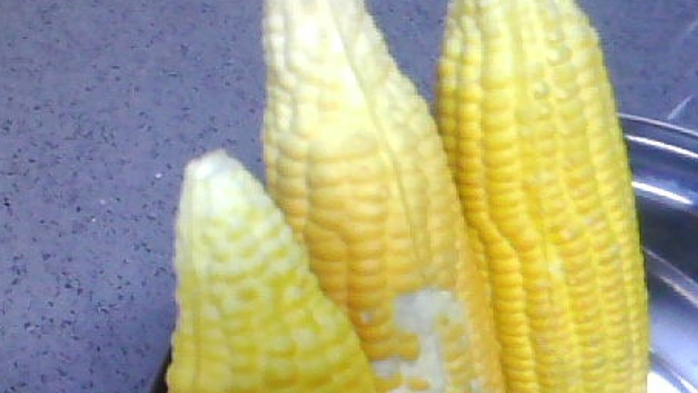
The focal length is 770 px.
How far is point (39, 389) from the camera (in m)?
0.307
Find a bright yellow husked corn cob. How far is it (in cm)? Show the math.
Pixel: (530, 128)
Endpoints: (482, 244), (633, 208)
Apparent size = sqrt((633 - 482)^2 + (244 - 208)^2) = 155 px
Real size ≈ 3.8 cm
Depth = focal length * real size / apparent size = 770 * 3.8 / 155 = 18.9 cm
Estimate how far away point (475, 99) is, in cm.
17.5
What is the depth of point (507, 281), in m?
0.191
